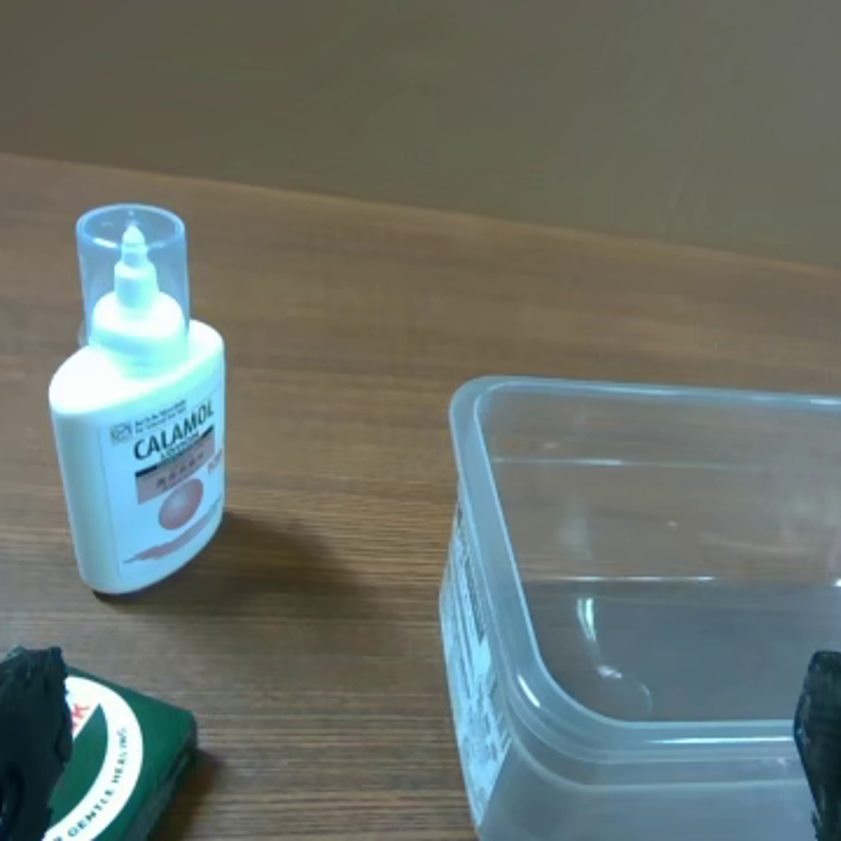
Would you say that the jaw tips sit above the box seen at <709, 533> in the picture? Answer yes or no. No.
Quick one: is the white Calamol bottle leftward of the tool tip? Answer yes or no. Yes.
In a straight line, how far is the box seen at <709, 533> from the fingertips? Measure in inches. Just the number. 9.1
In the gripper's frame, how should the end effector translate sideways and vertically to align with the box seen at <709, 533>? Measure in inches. right: 4.2, then down: 3.9
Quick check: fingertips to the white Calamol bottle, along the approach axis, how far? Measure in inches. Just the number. 5.5
